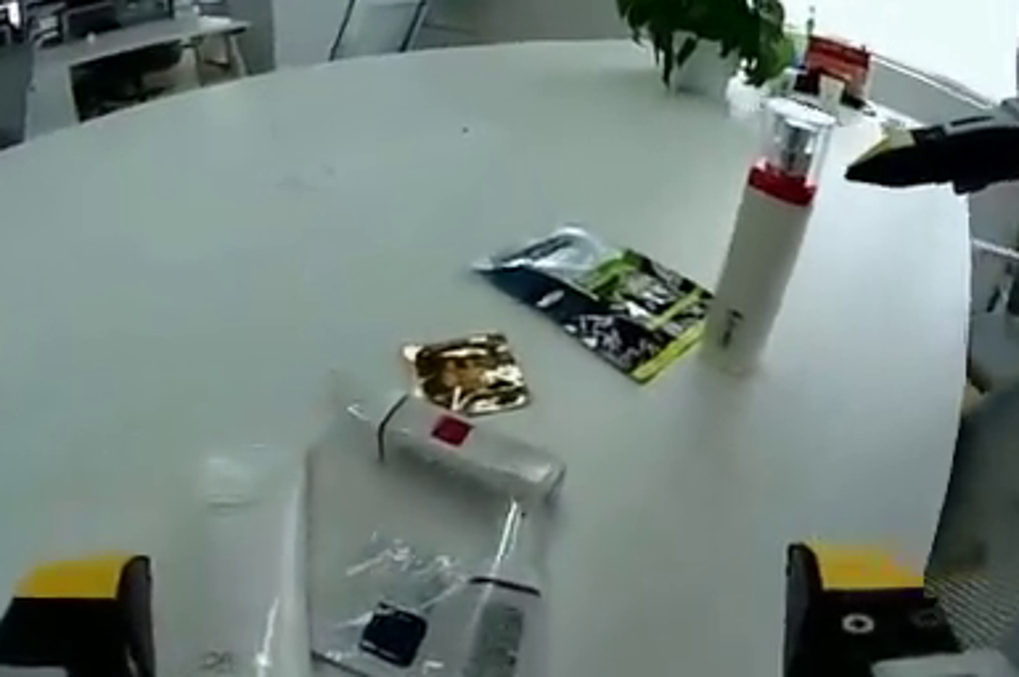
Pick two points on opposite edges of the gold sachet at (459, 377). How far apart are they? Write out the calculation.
Real size: about 6.3 cm
Edge pixels: (414, 386), (520, 367)
Size in pixels = sqrt((520 - 414)^2 + (386 - 367)^2) = 108 px
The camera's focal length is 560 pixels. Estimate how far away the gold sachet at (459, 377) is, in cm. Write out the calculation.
Distance from the camera = focal length * real size / size in pixels = 560 * 6.3 / 108 = 32.7 cm
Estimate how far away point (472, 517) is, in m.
0.24
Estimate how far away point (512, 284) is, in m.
0.39
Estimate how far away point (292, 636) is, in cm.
16.7
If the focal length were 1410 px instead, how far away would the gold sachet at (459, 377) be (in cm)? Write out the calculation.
Distance from the camera = focal length * real size / size in pixels = 1410 * 6.3 / 108 = 82.2 cm
